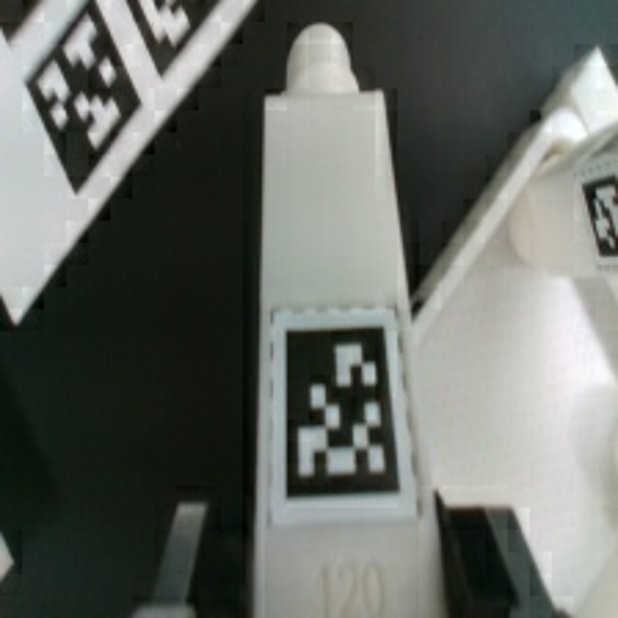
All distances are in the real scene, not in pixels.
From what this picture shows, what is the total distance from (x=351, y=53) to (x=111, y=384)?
0.592 ft

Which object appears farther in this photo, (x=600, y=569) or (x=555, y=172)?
(x=600, y=569)

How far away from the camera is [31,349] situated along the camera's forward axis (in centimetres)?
25.4

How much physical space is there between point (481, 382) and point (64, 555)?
24.9 cm

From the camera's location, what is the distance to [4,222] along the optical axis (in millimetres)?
256

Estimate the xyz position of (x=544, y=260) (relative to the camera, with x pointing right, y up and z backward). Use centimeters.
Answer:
(12.6, 1.3, -23.9)

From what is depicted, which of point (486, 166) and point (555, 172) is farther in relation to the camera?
point (486, 166)

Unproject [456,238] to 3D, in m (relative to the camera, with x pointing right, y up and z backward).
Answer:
(0.084, 0.022, -0.257)

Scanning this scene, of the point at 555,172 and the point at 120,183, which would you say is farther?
the point at 120,183

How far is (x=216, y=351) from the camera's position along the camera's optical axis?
257 mm

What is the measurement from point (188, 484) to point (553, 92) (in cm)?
25.6

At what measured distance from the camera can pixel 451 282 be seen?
23.3 cm

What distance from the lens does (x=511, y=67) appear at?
0.267 metres

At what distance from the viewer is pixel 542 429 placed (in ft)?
0.853

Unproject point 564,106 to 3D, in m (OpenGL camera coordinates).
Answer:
(0.143, 0.064, -0.250)

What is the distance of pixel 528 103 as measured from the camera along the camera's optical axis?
267mm

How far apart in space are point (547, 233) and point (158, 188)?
21.7cm

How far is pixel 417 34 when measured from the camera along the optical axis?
267 millimetres

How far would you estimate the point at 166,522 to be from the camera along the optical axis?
254 millimetres

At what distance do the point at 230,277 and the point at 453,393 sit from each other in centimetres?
13.8
